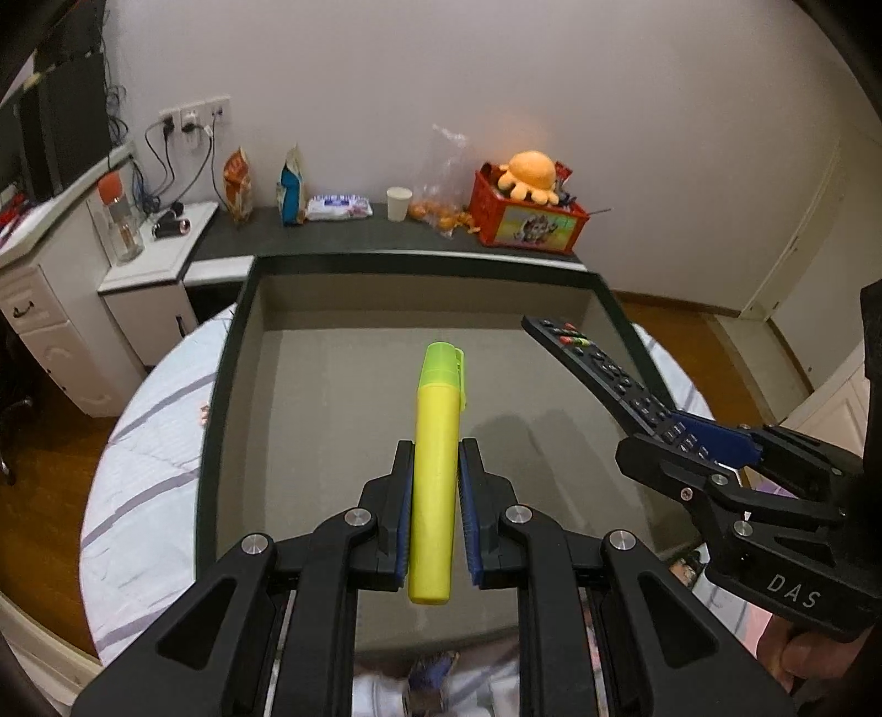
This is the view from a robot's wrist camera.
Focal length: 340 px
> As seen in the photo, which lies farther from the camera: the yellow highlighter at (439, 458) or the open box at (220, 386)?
open box
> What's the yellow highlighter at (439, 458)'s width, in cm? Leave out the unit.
1.4
